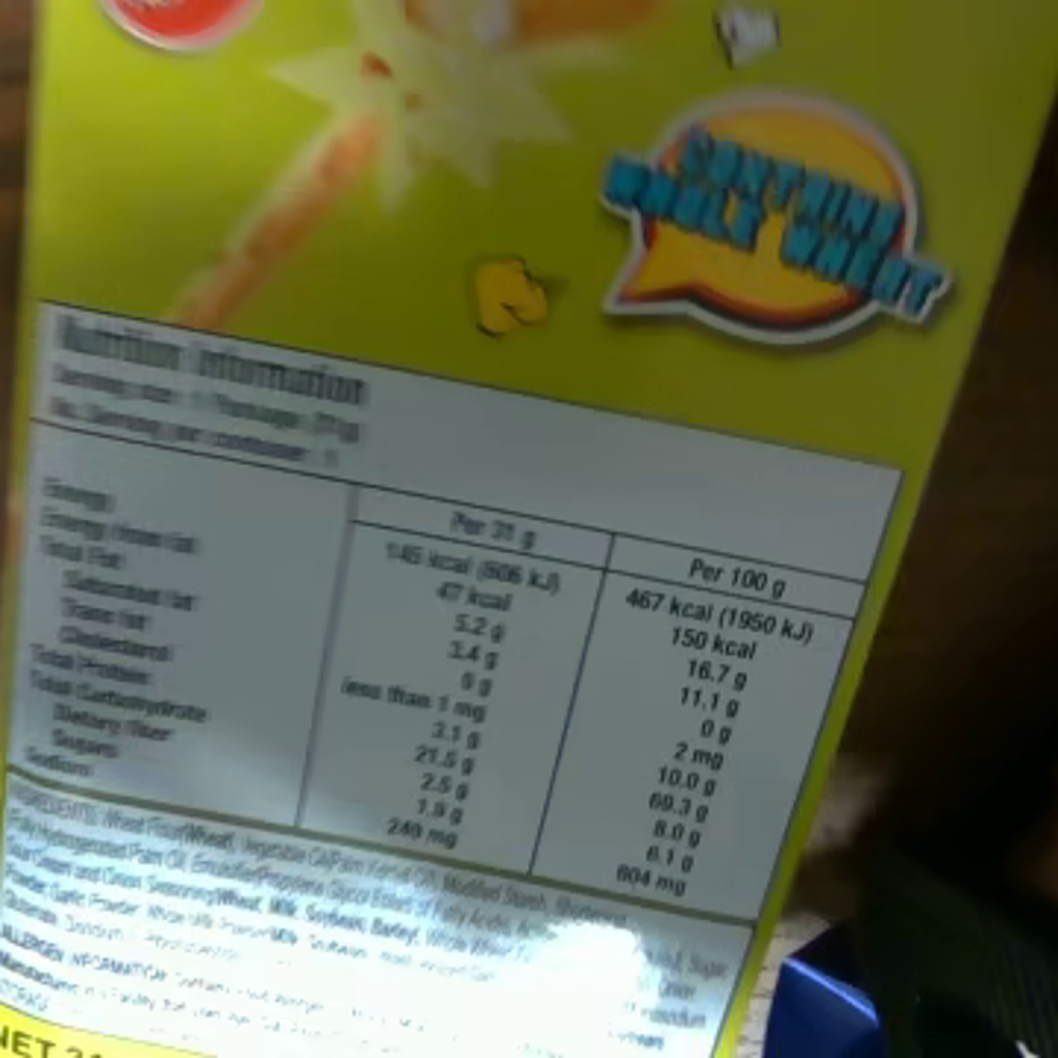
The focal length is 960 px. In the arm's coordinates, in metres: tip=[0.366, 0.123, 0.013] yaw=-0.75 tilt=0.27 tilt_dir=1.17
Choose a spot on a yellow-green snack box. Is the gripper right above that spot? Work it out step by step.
Yellow-green snack box: pixel (465, 589)
Where the gripper would land: (404, 868)
Gap right in the picture ≈ 0.006 m
Gap up in the picture ≈ 0.030 m
Picture right, in the arm's axes = (cos(yaw), sin(yaw)) = (cos(-0.75), sin(-0.75)) = (0.732, -0.682)
Picture up, in the arm's axes = (-sin(yaw), cos(yaw)) = (0.682, 0.732)
Move = gap right × picture right + gap up × picture up = 0.006 × (0.732, -0.682) + 0.030 × (0.682, 0.732) = (0.025, 0.018) m
Target = tip + move = (0.366, 0.123) + (0.025, 0.018) = (0.391, 0.141) m
Length of the move = √(0.025² + 0.018²) = 0.031 m
Lined up (within 0.02 m)? 0.031 ≥ 0.02, so no
